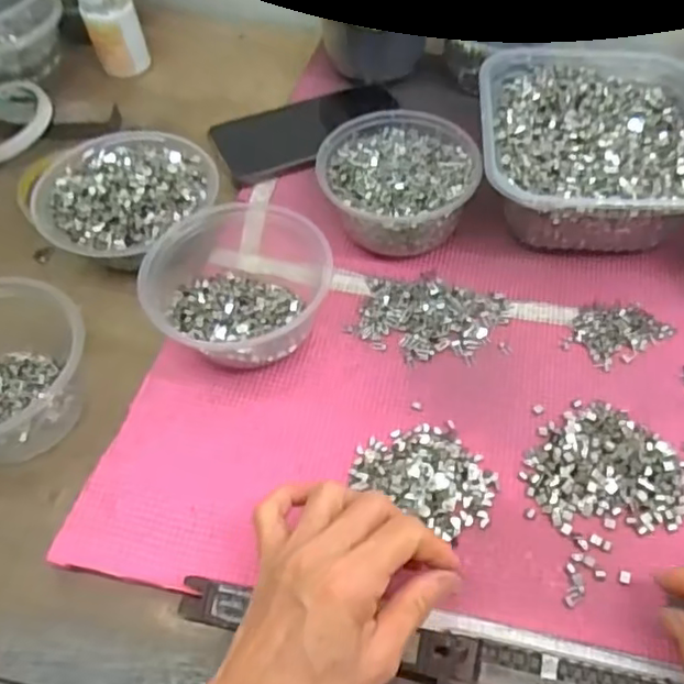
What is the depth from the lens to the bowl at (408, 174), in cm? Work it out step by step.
Opposite edges: (314, 171), (482, 171)
Physical span parallel to the image plane ≈ 12.7 cm
Span in the image = 482 − 314 = 168 px
Focal length ≈ 680 px
Depth = focal length × physical span / span in the image = 680 × 12.7 / 168 = 51.4 cm
